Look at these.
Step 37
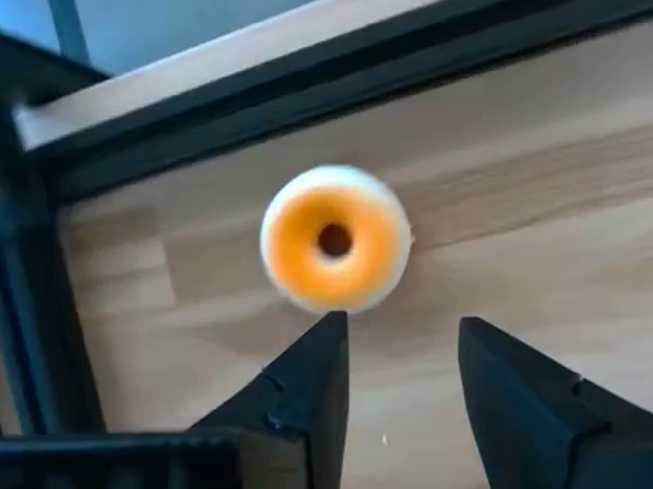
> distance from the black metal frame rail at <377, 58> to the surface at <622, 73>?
3.7 inches
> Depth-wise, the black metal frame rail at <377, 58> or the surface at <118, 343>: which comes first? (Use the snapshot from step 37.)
The black metal frame rail at <377, 58>
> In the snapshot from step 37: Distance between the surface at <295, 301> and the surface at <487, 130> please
3.9 inches
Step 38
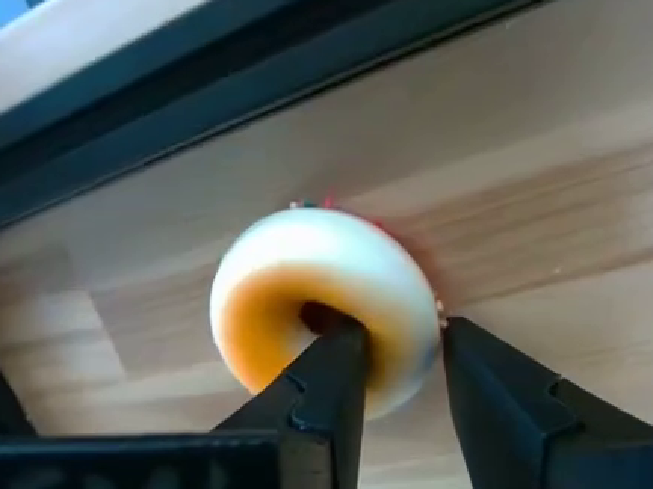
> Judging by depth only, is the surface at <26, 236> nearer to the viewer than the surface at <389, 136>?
Nope
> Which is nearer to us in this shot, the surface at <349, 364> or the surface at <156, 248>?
The surface at <349, 364>
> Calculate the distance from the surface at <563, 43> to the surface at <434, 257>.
2.5 inches
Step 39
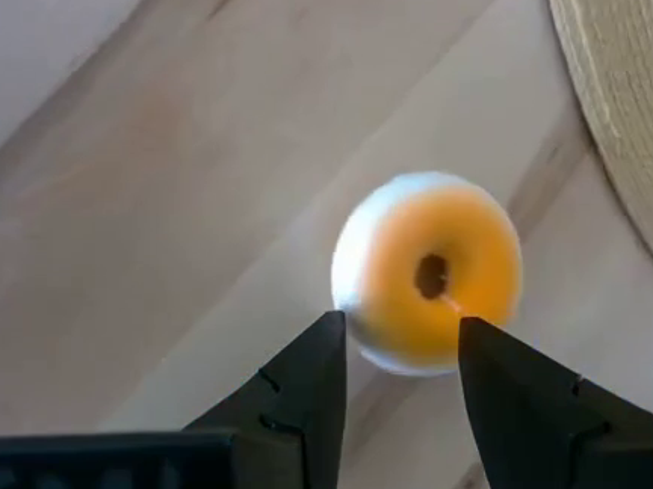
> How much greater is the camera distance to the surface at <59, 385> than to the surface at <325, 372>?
1.2 inches
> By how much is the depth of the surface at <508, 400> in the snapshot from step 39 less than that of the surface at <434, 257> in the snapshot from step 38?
2.3 inches
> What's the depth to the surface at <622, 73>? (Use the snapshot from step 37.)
6.9 inches
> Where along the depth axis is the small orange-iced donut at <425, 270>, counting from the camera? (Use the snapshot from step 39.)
4.7 inches
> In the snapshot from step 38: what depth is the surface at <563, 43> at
4.5 inches
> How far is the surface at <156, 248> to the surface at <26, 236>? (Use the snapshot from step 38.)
2.0 inches
